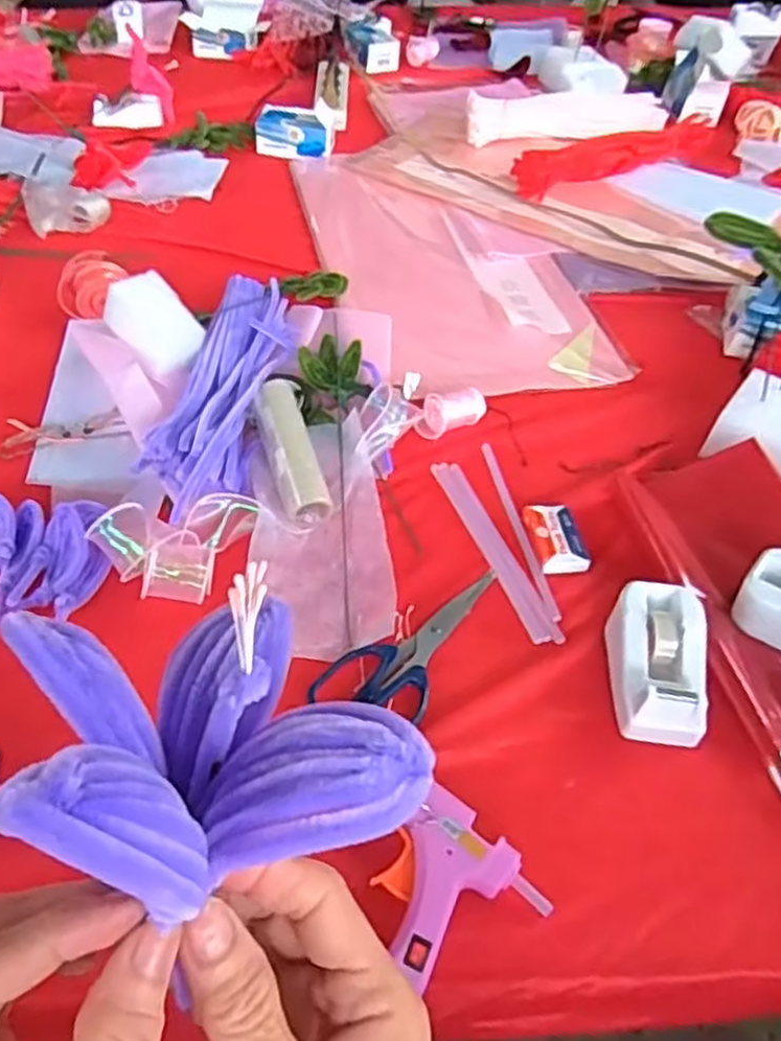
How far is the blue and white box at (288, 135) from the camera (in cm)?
109.1
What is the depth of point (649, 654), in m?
0.48
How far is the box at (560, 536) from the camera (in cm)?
60.0
